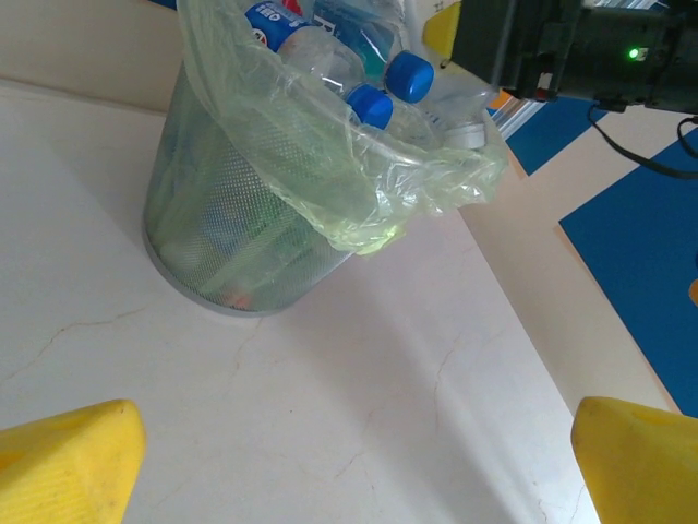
Query: Determine the displacement, expressed in the gripper frame, that brings the fingertips to the blue label at pixel 273,21.
Result: left by 5.2 centimetres, up by 9.2 centimetres, forward by 23.7 centimetres
Query: What move in the gripper's own frame would carry the fingertips to the bottle at pixel 303,46?
Result: left by 3.1 centimetres, up by 7.7 centimetres, forward by 22.4 centimetres
